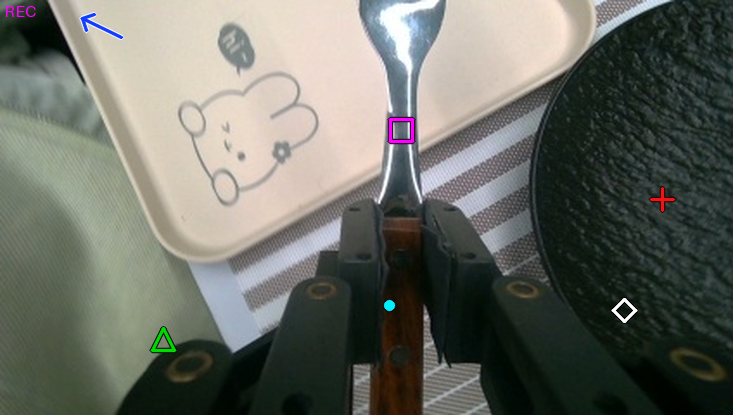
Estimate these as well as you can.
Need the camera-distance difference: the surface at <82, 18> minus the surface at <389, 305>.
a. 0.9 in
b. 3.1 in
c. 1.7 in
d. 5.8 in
d.
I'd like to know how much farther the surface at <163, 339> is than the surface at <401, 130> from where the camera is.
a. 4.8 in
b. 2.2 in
a.
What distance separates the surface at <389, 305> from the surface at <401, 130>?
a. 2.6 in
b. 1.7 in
b.
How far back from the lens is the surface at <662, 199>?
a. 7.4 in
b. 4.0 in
a.
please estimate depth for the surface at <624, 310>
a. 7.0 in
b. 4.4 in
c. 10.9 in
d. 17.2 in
a.
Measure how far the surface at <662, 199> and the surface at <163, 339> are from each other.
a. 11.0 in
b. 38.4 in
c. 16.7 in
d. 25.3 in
a.
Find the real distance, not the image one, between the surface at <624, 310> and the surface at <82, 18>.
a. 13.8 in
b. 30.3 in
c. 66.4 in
a.
